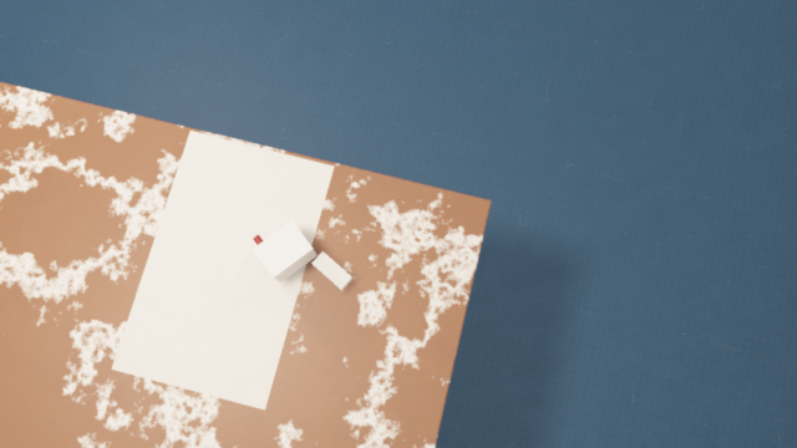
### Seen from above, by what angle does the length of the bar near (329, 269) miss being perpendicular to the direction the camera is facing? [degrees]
41

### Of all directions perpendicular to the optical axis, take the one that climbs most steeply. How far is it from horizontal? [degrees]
12

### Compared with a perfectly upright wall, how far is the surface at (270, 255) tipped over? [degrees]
90

